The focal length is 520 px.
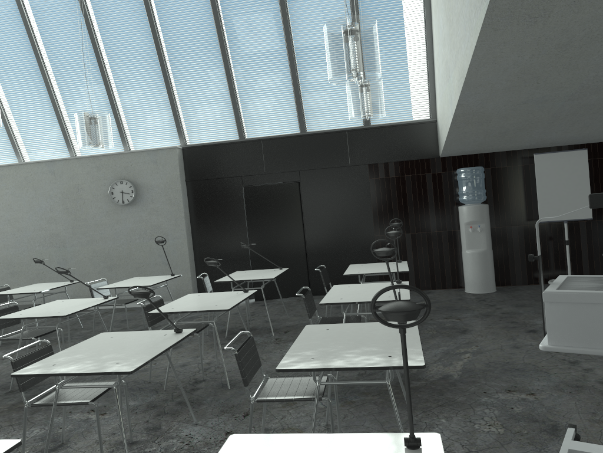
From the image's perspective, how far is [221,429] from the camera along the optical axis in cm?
347

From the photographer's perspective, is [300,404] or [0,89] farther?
[0,89]

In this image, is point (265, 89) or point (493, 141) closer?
point (493, 141)

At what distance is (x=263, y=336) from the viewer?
588 cm

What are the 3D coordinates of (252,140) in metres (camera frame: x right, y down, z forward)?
(-0.78, -1.36, 8.26)

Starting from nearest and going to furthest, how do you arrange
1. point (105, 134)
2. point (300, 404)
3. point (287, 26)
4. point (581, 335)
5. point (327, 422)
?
point (581, 335)
point (327, 422)
point (300, 404)
point (105, 134)
point (287, 26)

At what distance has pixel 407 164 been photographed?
787 centimetres

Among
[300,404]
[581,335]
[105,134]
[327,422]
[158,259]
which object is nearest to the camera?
[581,335]

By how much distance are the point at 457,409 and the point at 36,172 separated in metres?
7.88

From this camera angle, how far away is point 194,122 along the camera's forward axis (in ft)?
27.4

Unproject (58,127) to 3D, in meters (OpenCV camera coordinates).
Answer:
(-4.03, -1.64, 8.66)

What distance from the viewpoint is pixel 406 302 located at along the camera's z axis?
1324mm

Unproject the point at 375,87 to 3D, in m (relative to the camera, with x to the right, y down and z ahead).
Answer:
(0.72, -1.35, 5.05)

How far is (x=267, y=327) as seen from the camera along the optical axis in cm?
634

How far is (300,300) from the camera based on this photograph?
7960 mm

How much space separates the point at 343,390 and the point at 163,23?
20.3 ft

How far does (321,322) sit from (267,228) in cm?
381

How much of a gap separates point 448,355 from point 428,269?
3373 millimetres

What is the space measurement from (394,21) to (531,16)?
12.9ft

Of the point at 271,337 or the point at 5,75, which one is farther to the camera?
the point at 5,75

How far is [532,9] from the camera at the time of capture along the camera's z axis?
11.9ft

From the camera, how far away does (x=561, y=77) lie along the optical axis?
16.1 feet

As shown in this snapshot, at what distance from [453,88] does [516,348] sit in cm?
276
